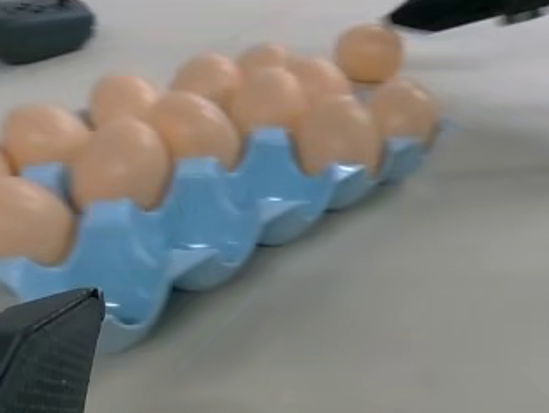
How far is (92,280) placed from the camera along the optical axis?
236mm

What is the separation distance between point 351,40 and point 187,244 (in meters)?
0.218

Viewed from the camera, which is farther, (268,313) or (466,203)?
(466,203)

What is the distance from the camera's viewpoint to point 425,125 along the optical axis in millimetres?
341

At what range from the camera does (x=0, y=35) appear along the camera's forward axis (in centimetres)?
50.9

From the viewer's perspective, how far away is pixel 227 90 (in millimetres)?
348

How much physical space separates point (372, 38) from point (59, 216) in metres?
0.253

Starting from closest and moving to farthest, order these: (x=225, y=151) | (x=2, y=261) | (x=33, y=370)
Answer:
(x=33, y=370), (x=2, y=261), (x=225, y=151)

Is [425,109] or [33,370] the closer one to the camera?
[33,370]

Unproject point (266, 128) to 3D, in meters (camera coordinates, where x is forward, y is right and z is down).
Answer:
(0.315, -0.004, -0.035)

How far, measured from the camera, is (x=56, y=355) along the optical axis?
0.083 m

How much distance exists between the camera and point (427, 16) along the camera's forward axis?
0.442m

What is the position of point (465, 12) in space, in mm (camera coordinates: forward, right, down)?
(430, 118, -119)

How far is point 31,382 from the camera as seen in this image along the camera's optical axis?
74 millimetres

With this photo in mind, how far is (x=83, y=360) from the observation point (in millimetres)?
95

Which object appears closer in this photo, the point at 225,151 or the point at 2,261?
the point at 2,261

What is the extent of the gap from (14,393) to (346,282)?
0.721 feet

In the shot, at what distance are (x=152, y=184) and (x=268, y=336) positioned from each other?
0.076 m

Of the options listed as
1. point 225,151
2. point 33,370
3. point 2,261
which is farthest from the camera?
point 225,151

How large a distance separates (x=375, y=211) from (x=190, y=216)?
10.2 centimetres

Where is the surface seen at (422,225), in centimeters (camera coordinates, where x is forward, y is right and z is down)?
(32.4, 7.0, 0.9)

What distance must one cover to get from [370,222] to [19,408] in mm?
266

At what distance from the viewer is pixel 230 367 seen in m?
0.236
